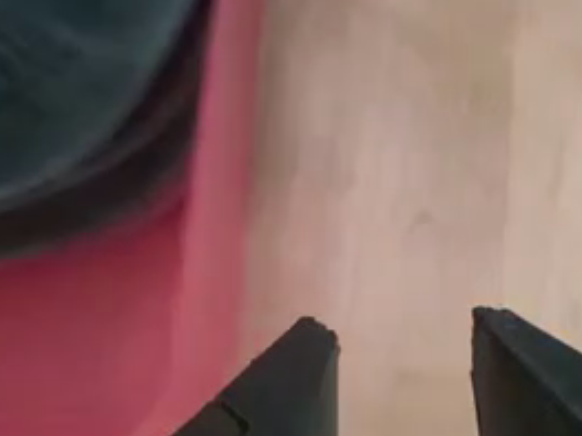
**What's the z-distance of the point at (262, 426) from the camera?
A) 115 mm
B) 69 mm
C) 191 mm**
B) 69 mm

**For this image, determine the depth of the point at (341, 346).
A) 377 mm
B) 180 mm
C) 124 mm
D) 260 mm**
B) 180 mm

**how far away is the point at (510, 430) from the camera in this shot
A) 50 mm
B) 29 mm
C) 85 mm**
C) 85 mm

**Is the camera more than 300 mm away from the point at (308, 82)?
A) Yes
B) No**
B) No

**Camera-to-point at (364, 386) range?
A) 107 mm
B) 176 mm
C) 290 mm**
B) 176 mm

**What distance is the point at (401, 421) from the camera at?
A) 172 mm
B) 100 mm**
A) 172 mm

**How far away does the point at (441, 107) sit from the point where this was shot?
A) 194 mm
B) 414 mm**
A) 194 mm

